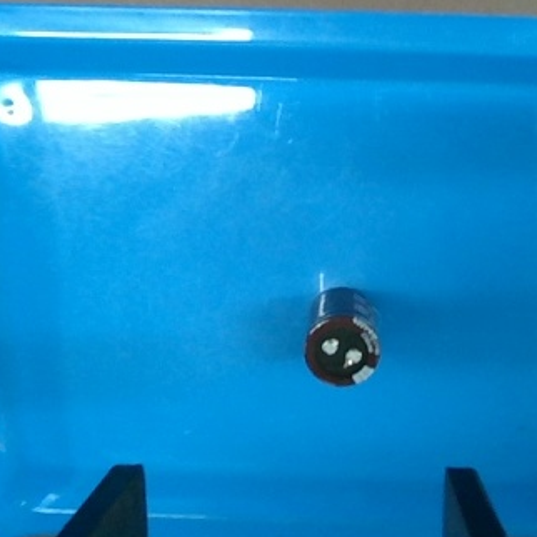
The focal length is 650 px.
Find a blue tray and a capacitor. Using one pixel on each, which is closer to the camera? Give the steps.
Blue tray: pixel (134, 187), depth ≈ 28.9 cm
Capacitor: pixel (341, 339), depth ≈ 25.9 cm
Compare the depths: 25.9 < 28.9
Closer: capacitor
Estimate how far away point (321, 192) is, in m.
0.290
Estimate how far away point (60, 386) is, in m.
0.312
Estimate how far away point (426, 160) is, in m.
0.287
